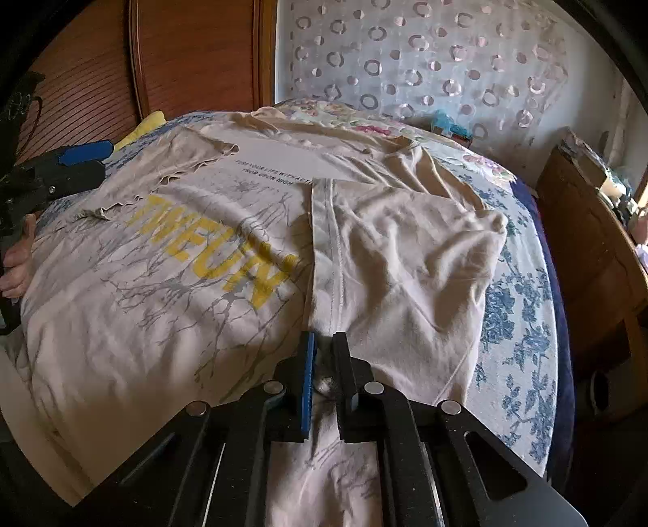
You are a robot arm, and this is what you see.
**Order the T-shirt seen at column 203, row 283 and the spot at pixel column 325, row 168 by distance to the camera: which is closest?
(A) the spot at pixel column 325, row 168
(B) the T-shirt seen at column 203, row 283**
(B)

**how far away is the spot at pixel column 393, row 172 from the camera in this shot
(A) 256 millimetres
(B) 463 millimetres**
(A)

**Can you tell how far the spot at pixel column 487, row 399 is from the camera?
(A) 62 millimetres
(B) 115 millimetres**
(B)

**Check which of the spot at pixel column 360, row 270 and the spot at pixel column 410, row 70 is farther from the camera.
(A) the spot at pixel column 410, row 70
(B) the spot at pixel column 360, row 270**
(A)

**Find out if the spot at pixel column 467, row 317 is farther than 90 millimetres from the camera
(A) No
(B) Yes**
(B)

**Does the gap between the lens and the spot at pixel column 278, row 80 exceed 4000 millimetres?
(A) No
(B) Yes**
(A)

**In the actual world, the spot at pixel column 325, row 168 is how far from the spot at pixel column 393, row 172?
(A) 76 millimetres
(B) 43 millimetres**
(A)

